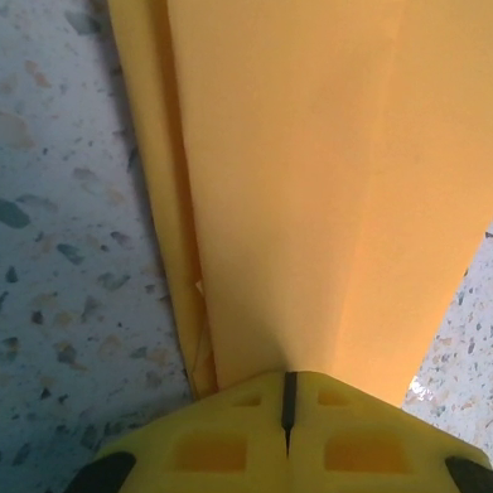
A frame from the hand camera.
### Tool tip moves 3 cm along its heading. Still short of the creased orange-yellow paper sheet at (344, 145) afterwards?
No.

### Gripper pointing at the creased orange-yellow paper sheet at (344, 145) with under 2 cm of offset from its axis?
No.

